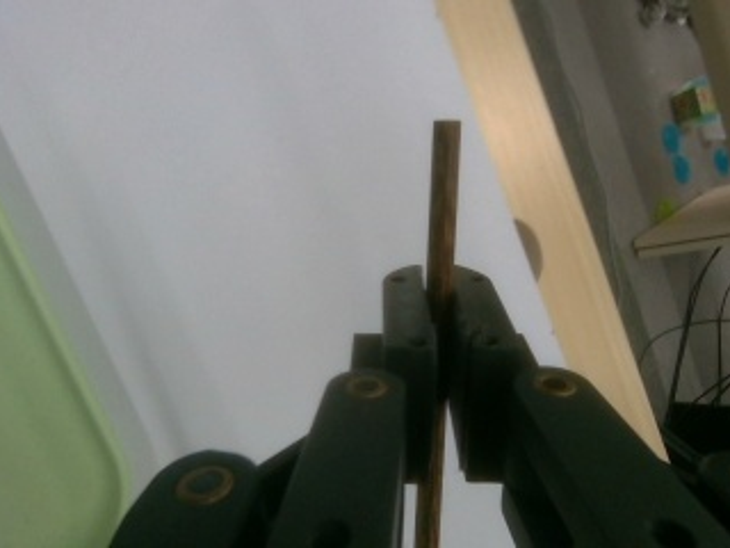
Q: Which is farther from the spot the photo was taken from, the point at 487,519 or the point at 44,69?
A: The point at 487,519 is the farther one.
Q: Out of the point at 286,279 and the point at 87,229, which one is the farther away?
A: I'd go with the point at 286,279.
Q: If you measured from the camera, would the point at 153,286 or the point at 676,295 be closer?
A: Pretty sure it's the point at 153,286.
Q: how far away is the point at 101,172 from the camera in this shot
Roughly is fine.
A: 0.19 meters, roughly.
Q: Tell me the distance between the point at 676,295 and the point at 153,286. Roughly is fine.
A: Best guess: 1.67 meters.
